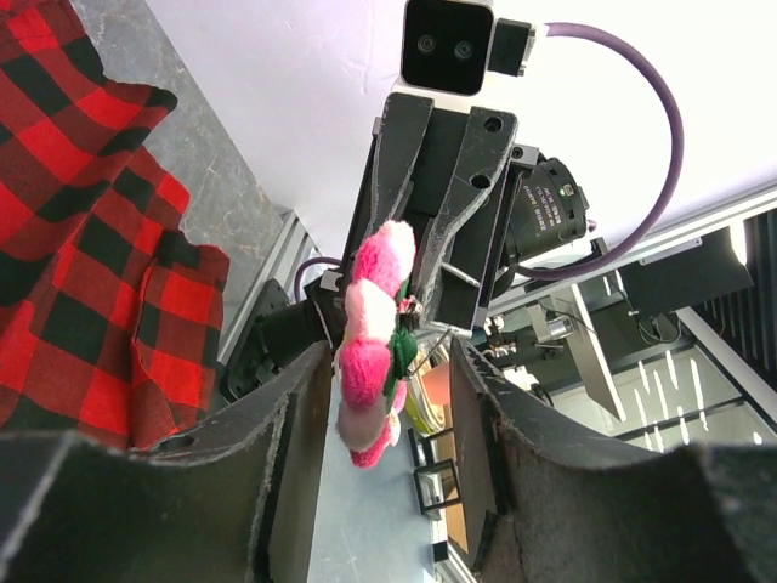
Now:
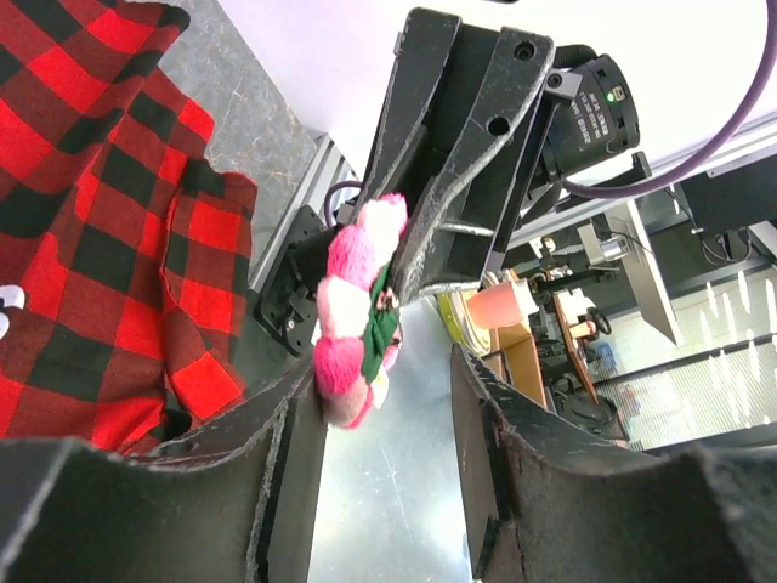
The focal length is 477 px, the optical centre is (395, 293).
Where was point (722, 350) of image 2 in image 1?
[656, 426]
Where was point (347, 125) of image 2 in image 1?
[313, 202]
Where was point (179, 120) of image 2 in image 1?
[156, 193]
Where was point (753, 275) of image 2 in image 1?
[678, 354]
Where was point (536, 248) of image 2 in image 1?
[485, 325]
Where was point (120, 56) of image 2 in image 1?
[107, 131]
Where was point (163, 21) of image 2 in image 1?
[151, 101]
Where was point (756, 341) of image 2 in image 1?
[686, 418]
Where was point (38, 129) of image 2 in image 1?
[21, 196]
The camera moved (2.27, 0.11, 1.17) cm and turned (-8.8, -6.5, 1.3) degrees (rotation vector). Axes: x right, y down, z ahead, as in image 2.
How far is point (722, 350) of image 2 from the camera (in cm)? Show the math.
Same point in image 1: (656, 426)
Lens distortion: small
With the camera's turn undone = (656, 426) rotated by (8.8, 6.5, -1.3) degrees = (724, 350)
Disparity in x = 724 - 722 = 2 px, too small to triangulate
Depth by eye ≈ 392.6 cm
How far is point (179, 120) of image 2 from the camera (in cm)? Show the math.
Same point in image 1: (156, 193)
Lens distortion: small
With the camera's turn undone = (156, 193) rotated by (8.8, 6.5, -1.3) degrees = (209, 125)
Disparity in x = 209 - 179 = 30 px
Pixels from centre = 209 - 395 = -186 px
Depth = (focal length · move right - pixels from centre · move ahead) / disparity = (477 · 2.27 - (-186) · 1.17) / 30 = (1082.79 - (-217.62)) / 30 = 1300.41 / 30 = 43.3 cm
